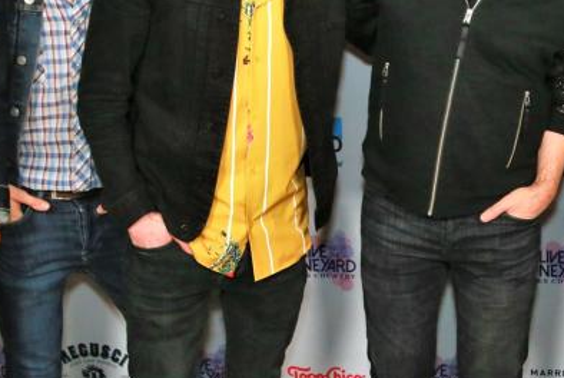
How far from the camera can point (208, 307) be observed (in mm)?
2567

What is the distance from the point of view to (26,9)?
2497mm

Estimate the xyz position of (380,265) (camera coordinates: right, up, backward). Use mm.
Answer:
(241, -187, -2546)

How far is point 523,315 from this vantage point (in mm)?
2528

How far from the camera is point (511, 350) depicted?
8.33 feet

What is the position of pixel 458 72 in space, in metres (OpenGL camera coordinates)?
(0.41, 0.27, -2.41)

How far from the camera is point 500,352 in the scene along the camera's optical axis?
2.54 m

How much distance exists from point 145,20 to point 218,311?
3.73 feet

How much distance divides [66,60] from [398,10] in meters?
0.80

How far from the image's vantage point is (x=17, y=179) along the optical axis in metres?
2.60

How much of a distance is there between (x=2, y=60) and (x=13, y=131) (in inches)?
6.8

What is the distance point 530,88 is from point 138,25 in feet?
3.03

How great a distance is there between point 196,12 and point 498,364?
1116 mm

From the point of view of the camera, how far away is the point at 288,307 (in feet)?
8.33

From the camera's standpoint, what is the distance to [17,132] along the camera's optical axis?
101 inches

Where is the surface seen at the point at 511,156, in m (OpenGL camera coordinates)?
(0.55, 0.08, -2.46)

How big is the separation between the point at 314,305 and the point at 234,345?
60 centimetres

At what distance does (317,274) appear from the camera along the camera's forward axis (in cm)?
312
